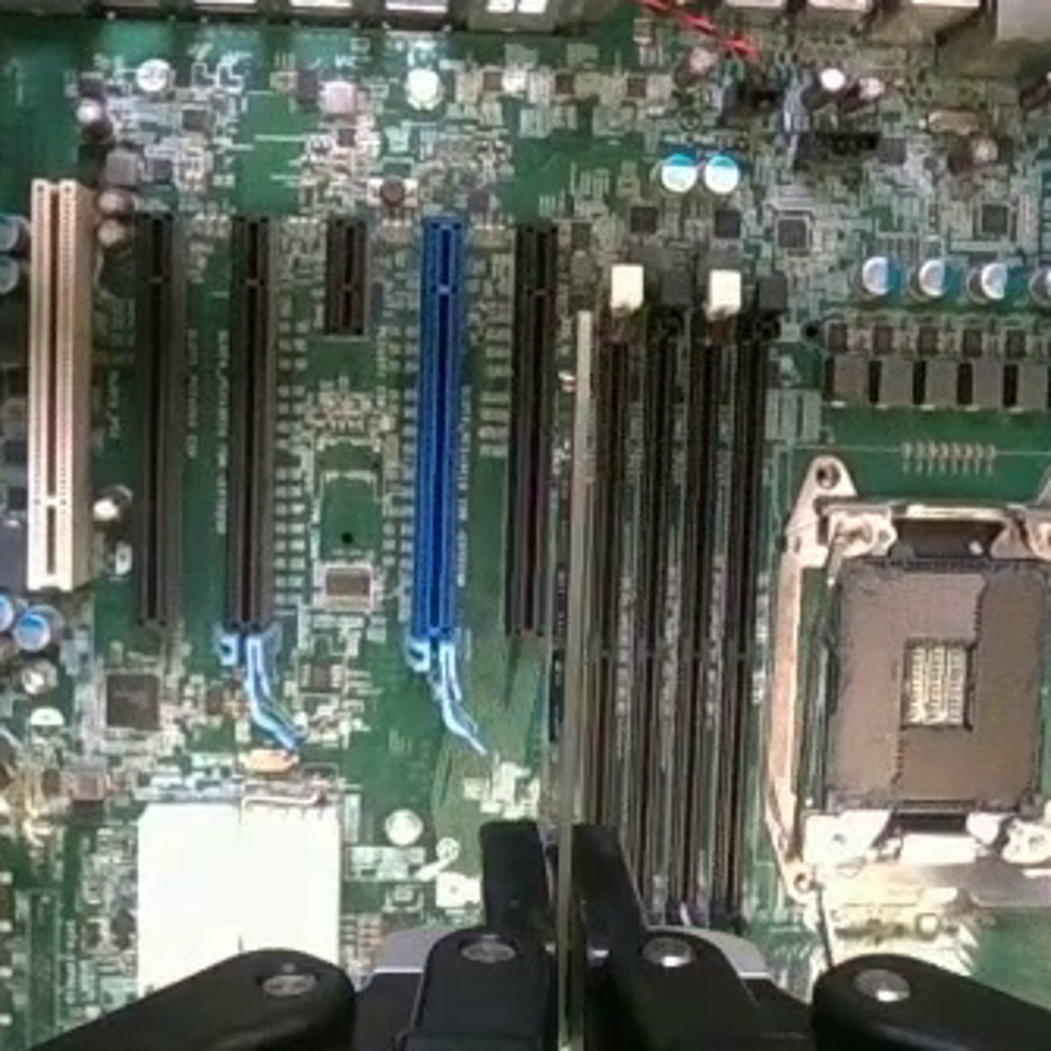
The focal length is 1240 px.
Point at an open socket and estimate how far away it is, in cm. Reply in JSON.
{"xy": [939, 679], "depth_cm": 28.2}
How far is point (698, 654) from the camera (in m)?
0.276
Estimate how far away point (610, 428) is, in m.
0.274
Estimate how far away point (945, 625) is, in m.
0.280
